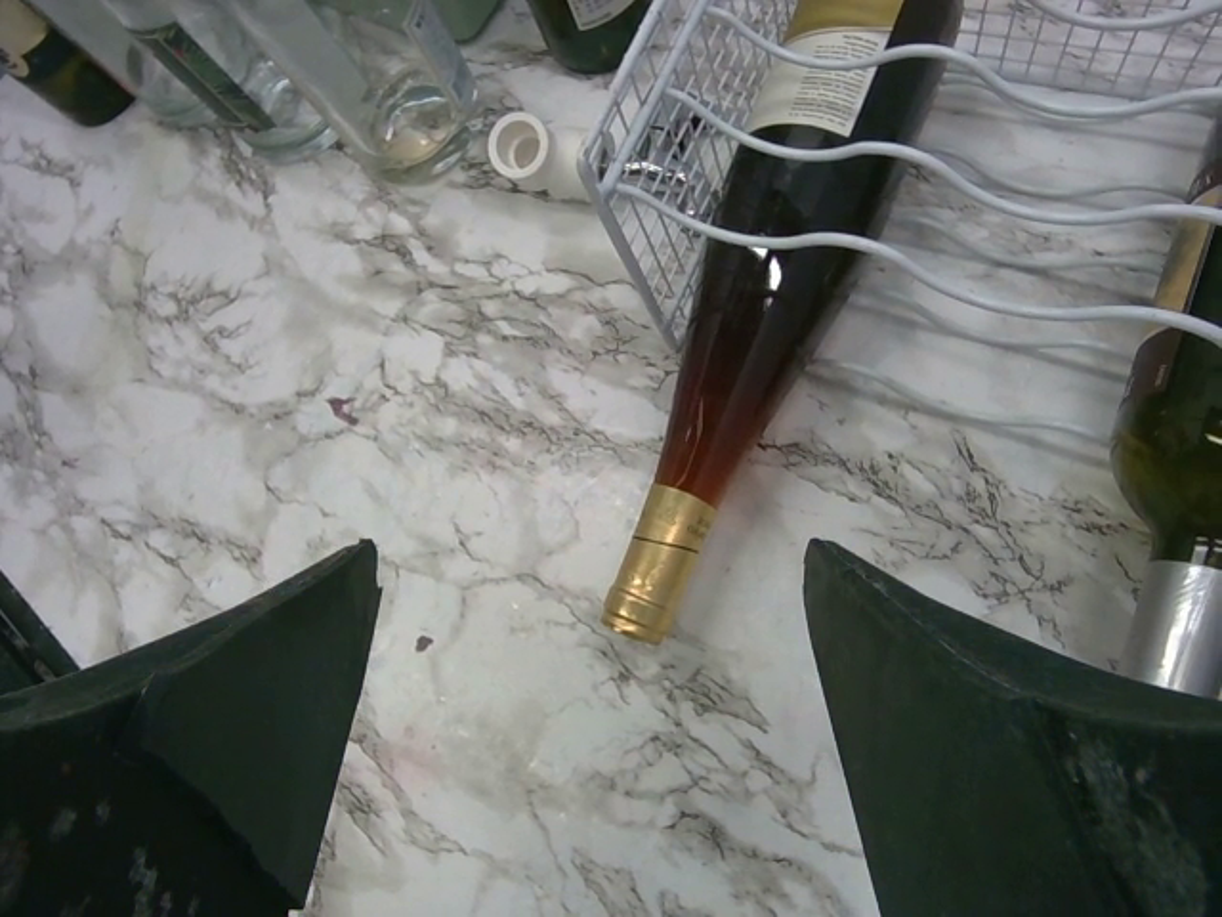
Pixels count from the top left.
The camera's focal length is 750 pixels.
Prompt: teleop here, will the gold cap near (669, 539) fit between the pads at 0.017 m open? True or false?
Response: false

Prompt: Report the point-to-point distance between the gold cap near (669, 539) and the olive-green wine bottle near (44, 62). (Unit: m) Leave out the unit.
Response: 0.576

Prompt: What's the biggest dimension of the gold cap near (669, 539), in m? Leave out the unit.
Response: 0.062

